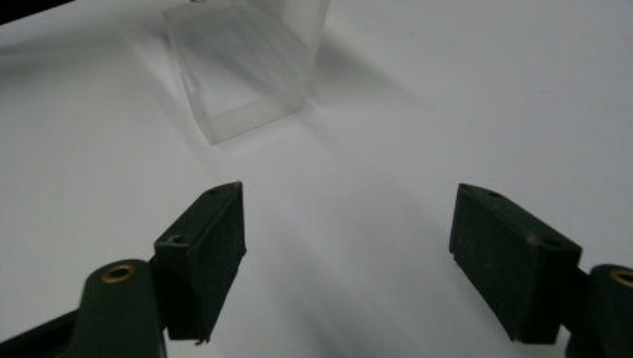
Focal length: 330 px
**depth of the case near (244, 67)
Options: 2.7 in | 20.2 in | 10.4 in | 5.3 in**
10.4 in

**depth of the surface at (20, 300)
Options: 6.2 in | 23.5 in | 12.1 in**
6.2 in

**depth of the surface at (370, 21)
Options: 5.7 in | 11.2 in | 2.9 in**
11.2 in

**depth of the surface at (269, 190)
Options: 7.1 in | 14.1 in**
7.1 in

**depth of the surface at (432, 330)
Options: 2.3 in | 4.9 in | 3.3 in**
4.9 in

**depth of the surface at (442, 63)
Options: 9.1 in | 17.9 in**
9.1 in

